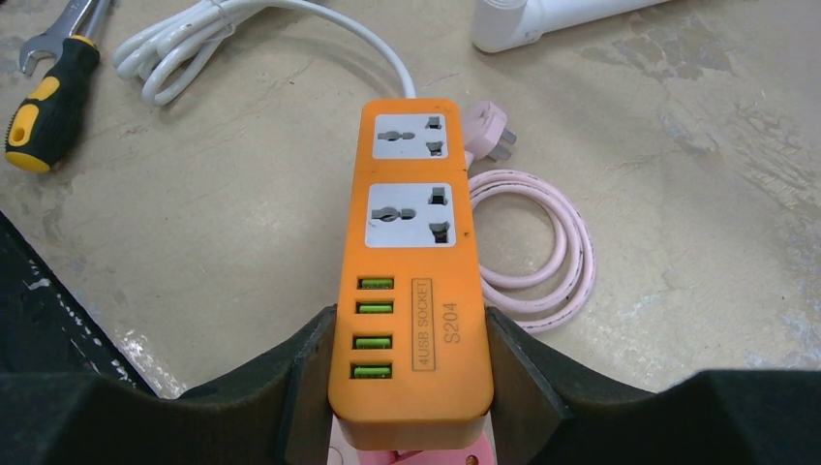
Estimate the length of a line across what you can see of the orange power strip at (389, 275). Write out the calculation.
Actual size: about 4.8 cm
Edge pixels: (341, 275), (479, 275)
Size in pixels = 479 - 341 = 138 px
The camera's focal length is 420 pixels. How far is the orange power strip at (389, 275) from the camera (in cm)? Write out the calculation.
Depth = focal length * actual size / size in pixels = 420 * 4.8 / 138 = 14.6 cm
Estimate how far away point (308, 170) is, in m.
0.279
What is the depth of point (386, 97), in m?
0.299
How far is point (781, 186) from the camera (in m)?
0.286
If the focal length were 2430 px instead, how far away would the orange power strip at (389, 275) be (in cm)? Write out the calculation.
Depth = focal length * actual size / size in pixels = 2430 * 4.8 / 138 = 84.5 cm
